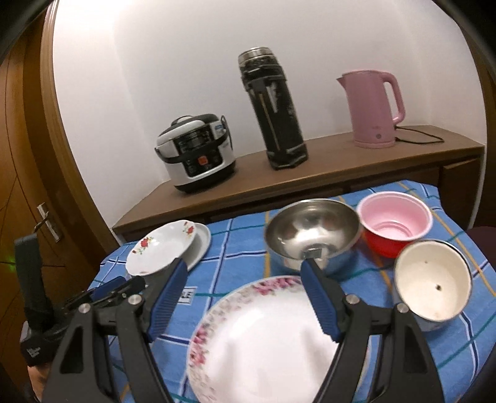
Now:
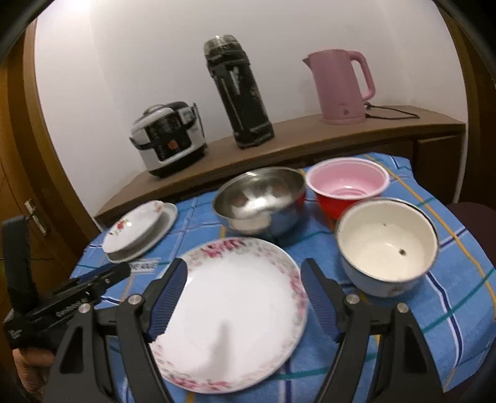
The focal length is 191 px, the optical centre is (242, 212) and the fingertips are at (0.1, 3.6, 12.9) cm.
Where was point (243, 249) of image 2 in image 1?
[298, 288]
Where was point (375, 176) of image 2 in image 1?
[418, 213]
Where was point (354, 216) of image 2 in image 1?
[406, 257]
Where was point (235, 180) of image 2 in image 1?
[283, 209]
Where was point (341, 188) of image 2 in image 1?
[383, 221]
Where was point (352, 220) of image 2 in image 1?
[404, 261]
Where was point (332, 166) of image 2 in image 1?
[377, 199]
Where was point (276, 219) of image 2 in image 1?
[333, 261]
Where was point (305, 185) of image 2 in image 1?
[359, 223]
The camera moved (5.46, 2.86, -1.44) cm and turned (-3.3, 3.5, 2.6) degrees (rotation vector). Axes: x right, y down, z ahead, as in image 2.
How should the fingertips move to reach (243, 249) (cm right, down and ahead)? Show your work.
Same point in image 1: (298, 288)
Lens distortion: too large to triangulate
Estimated depth: about 22.1 cm
Right of the camera = (x - centre x) * depth / focal length = (243 - 242) * 22.1 / 191 = 0.1 cm
Down from the camera = (y - centre y) * depth / focal length = (249 - 212) * 22.1 / 191 = 4.3 cm
From the fingertips = (right, down, depth) - fingertips = (0.1, 4.3, 22.1) - (0.1, 3.6, 12.9) = (0.0, 0.7, 9.2) cm
If I closed now, would that point be between the fingertips? no
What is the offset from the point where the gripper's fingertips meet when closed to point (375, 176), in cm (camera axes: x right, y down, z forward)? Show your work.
Same point in image 1: (418, 213)
Lens distortion: too large to triangulate
Estimated depth: about 21.6 cm
Right of the camera: about 18.8 cm
Down from the camera: about -5.0 cm
From the fingertips = (right, down, depth) - fingertips = (18.8, -5.0, 21.6) - (0.1, 3.6, 12.9) = (18.7, -8.6, 8.7) cm
If I closed now, would that point be between the fingertips? no
